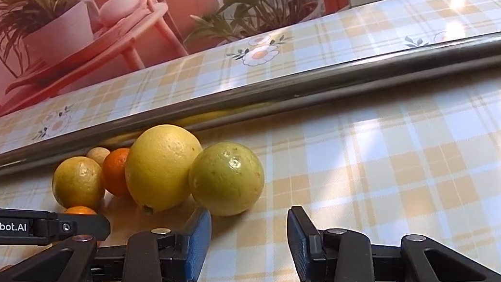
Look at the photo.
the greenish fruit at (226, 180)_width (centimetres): 4.7
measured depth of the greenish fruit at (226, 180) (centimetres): 21.0
